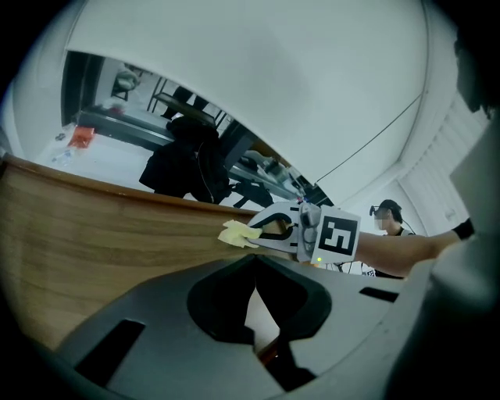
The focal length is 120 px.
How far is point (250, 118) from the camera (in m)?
0.435
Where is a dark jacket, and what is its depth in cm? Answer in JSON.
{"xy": [188, 165], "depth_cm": 46.6}
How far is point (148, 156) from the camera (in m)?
0.444
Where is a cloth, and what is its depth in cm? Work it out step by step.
Location: (236, 233)
Edge pixels: (223, 229), (255, 239)
Size in the image = sqrt((255 - 223)^2 + (239 - 229)^2) = 34 px
Real size: about 6.1 cm
Depth = focal length * real size / size in the image = 120 * 6.1 / 34 = 21.5 cm
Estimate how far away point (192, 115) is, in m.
0.957
